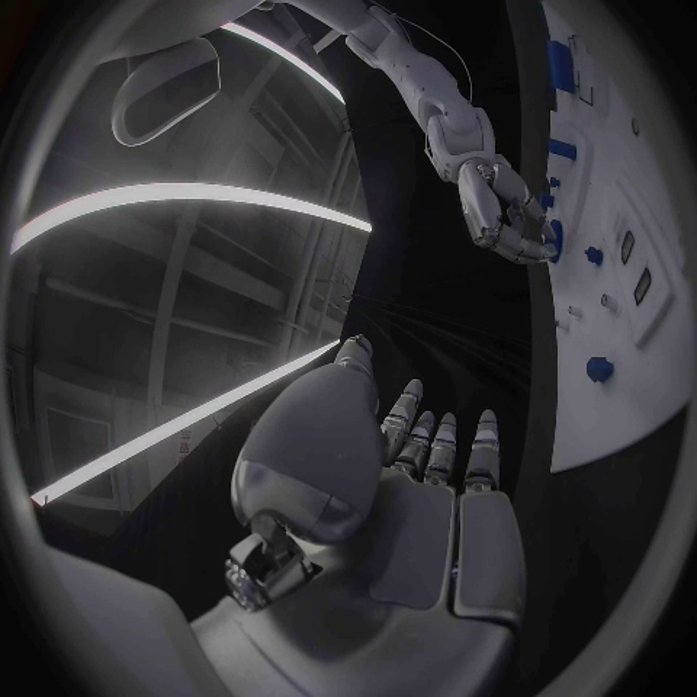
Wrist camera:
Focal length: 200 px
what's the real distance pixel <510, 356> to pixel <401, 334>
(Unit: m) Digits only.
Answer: 0.61
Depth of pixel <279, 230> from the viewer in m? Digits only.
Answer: 2.39
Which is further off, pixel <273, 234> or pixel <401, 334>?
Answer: pixel <273, 234>
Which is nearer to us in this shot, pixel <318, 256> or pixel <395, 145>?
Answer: pixel <395, 145>
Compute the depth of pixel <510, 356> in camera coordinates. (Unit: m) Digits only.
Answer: 0.80
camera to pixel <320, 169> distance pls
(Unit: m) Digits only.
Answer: 2.63
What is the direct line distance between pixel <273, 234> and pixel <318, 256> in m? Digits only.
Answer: 0.65
